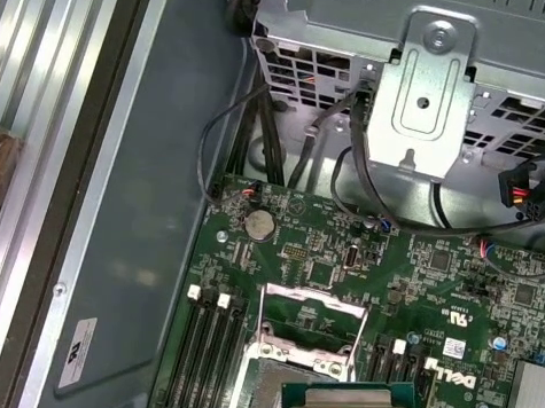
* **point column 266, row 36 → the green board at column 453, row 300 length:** 20 centimeters.
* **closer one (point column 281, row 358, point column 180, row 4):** Point column 180, row 4.
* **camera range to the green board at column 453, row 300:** 29 centimeters.
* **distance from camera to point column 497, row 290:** 28 centimeters.
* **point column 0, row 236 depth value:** 36 centimeters.
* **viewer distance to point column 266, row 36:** 25 centimeters.
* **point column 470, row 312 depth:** 28 centimeters.
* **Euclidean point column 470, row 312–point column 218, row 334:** 17 centimeters.
